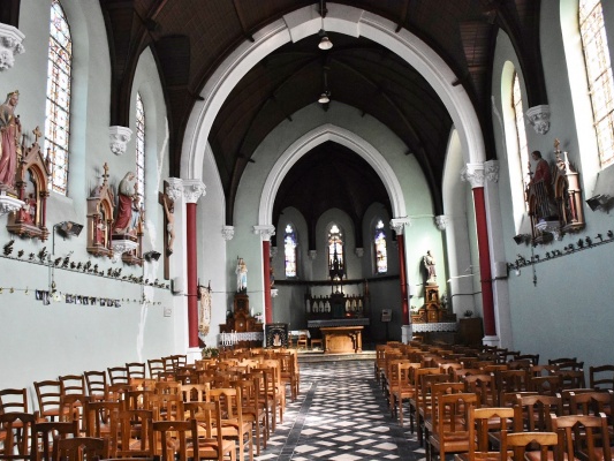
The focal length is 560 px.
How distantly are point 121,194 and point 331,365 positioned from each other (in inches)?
419

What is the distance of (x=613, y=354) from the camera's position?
29.2 feet

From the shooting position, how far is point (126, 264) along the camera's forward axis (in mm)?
12098

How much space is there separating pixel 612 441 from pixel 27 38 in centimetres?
941

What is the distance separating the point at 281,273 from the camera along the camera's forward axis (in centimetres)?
3136

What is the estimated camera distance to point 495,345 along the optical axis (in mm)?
14672

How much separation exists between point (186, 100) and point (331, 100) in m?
9.15

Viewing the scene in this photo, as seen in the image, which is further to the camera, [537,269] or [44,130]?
[537,269]

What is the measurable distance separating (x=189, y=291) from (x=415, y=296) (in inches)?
385

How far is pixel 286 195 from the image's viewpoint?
32.0 m

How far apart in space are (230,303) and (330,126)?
8.38m

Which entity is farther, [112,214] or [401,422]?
[112,214]

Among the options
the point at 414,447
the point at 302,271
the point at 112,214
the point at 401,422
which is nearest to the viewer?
the point at 414,447

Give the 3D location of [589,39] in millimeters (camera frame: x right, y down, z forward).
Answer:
(4998, -3376, 9875)

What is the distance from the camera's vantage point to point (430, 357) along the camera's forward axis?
9.41 metres

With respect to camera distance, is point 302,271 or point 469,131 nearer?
point 469,131

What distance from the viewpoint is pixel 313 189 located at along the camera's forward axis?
3281 cm

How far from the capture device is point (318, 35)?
639 inches

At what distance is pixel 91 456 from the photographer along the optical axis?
11.6ft

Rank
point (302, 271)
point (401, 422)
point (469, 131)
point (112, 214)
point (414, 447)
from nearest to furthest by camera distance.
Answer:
point (414, 447) < point (401, 422) < point (112, 214) < point (469, 131) < point (302, 271)

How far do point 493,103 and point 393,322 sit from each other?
17733 mm

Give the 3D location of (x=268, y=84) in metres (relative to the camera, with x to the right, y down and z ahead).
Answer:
(-1.37, -5.27, 20.21)

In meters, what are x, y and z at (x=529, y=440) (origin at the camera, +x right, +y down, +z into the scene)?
(1.38, 1.30, 3.46)
